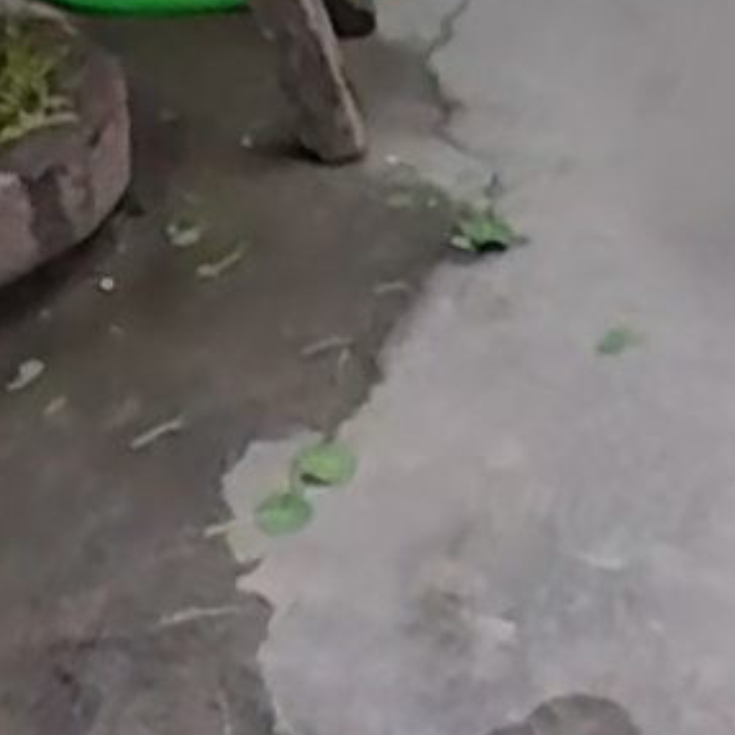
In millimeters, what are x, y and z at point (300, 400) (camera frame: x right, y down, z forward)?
(-50, 25, 1317)

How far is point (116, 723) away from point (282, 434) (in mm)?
294

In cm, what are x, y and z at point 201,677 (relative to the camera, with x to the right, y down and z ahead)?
(-10.2, 19.0, 108.5)

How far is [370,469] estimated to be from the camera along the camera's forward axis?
1.245 metres

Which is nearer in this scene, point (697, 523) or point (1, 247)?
point (697, 523)

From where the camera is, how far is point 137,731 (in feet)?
3.452

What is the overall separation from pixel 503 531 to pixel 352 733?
0.646 ft

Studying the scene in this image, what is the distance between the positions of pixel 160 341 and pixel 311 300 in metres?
0.129

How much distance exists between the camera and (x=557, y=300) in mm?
1389

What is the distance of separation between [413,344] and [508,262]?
13.1cm

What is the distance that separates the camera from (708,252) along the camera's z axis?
1.460m

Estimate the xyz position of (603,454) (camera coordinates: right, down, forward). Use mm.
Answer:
(160, 59, 1225)

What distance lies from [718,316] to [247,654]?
0.476 meters

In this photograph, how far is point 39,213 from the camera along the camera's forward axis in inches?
53.30

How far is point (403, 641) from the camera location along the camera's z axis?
108.9cm

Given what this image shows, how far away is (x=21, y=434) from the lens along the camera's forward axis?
1.284 m

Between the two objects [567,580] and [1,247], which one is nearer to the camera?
[567,580]

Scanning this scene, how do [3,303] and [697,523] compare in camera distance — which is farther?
[3,303]

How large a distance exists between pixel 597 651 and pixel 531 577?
0.239 ft

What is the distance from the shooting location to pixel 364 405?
129.9cm

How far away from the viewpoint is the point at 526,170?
1568 mm
